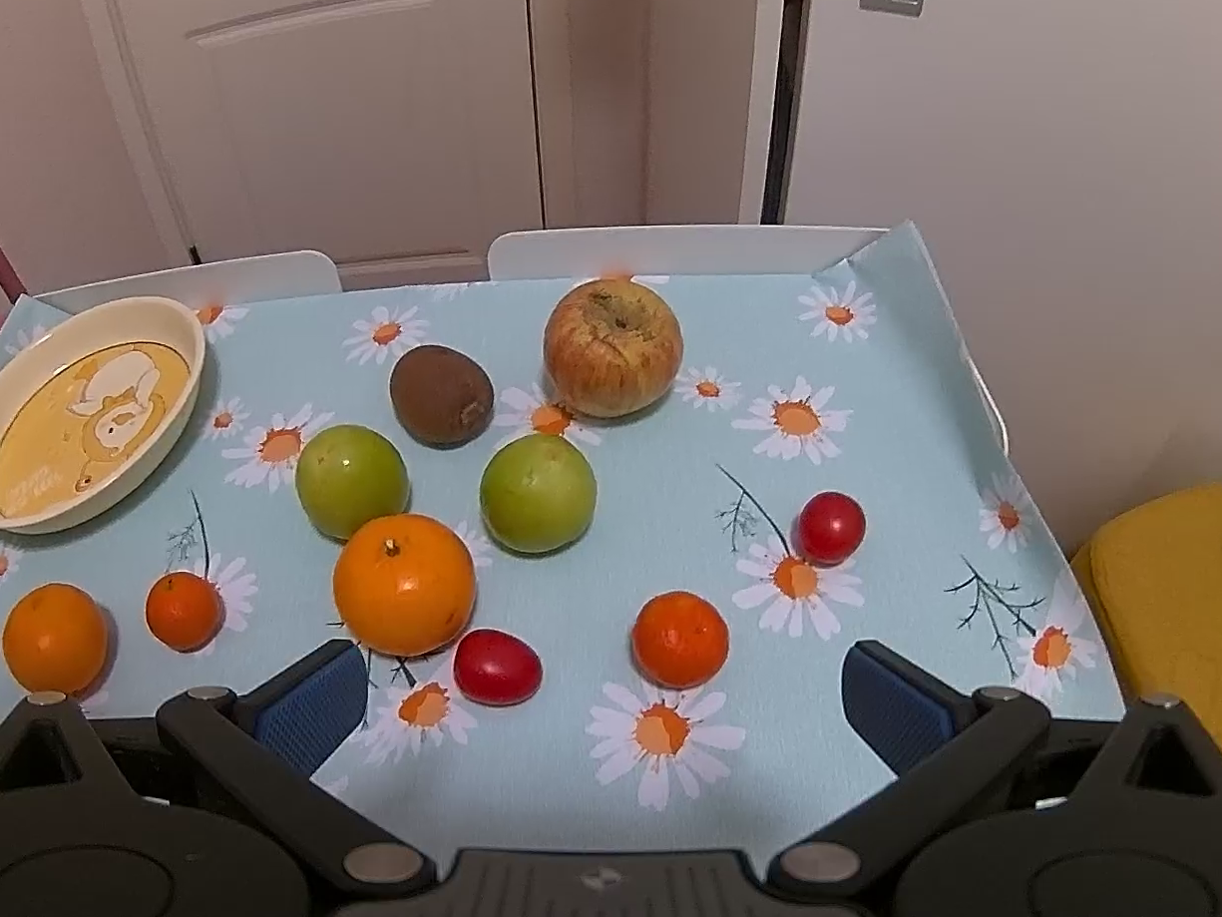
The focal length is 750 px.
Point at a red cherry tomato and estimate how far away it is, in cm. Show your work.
Location: (829, 526)
Endpoints: (813, 562), (846, 496)
Apparent size = sqrt((846 - 813)^2 + (562 - 496)^2) = 74 px
True size: about 3.4 cm
Distance from the camera = focal length * true size / apparent size = 750 * 3.4 / 74 = 34.5 cm
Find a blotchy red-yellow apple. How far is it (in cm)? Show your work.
Location: (613, 341)
Endpoints: (613, 278), (613, 417)
Apparent size = 417 - 278 = 139 px
True size: about 7.3 cm
Distance from the camera = focal length * true size / apparent size = 750 * 7.3 / 139 = 39.4 cm
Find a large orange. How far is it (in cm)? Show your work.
Location: (402, 575)
Endpoints: (404, 514), (404, 657)
Apparent size = 657 - 514 = 143 px
True size: about 5.9 cm
Distance from the camera = focal length * true size / apparent size = 750 * 5.9 / 143 = 30.9 cm
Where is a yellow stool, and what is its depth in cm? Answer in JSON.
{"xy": [1184, 625], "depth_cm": 65.9}
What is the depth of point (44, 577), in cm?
33.5
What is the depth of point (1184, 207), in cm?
49.3
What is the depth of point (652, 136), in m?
1.131
